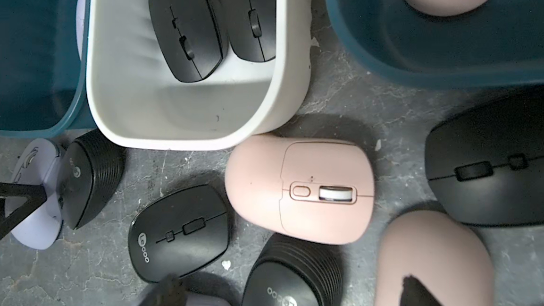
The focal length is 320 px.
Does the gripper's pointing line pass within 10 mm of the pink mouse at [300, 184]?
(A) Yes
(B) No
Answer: B
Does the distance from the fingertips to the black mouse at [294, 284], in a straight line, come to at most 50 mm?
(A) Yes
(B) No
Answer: B
